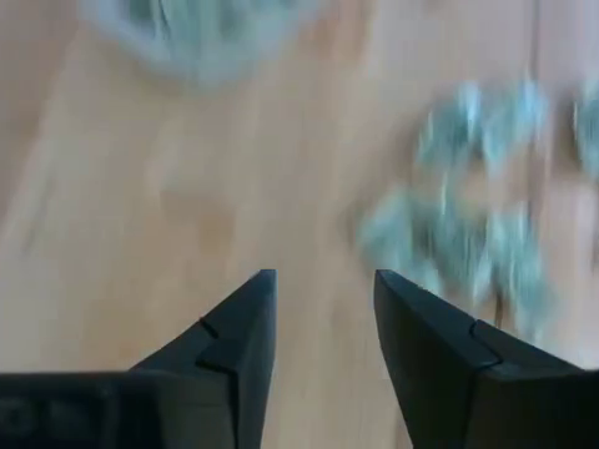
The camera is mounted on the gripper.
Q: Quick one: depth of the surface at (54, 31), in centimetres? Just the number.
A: 17.7
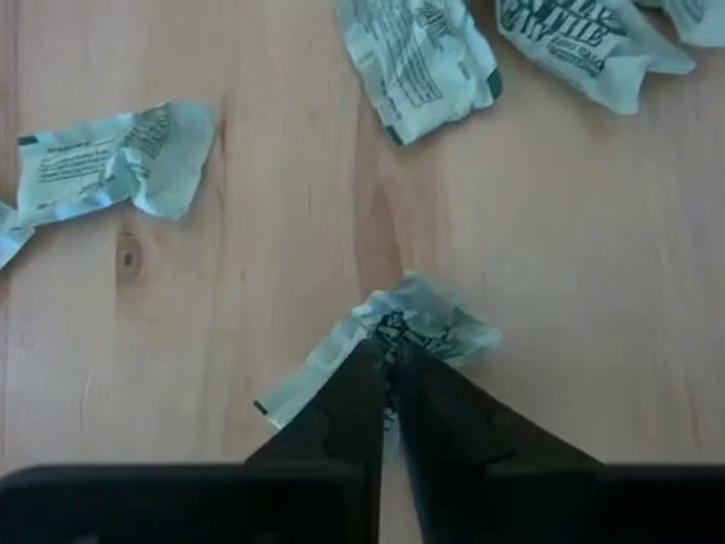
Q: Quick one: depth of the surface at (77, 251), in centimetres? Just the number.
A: 12.8
